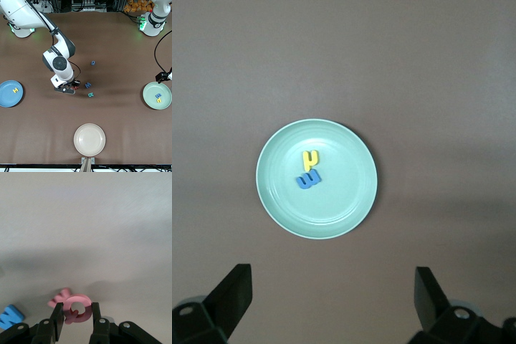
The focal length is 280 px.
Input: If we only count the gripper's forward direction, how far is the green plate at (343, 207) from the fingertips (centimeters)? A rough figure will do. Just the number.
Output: 31
